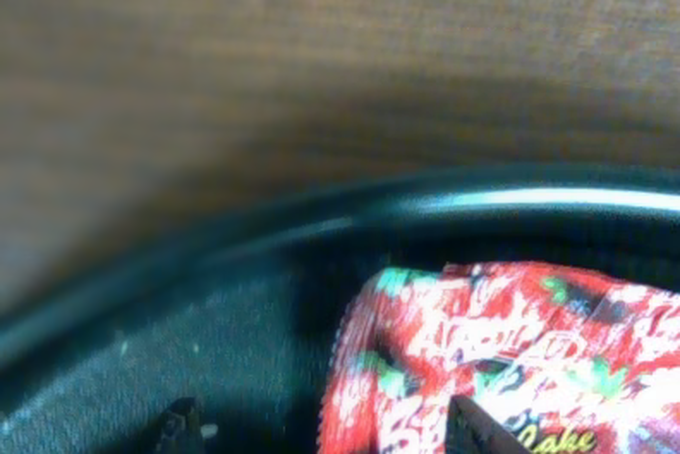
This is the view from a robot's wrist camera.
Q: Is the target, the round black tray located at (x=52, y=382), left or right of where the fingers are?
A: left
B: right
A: A
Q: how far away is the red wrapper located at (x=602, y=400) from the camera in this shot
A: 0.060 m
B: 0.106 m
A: B
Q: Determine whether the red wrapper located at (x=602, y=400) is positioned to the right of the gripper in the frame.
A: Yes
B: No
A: A
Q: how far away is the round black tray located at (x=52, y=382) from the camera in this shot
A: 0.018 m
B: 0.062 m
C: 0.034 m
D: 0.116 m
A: D
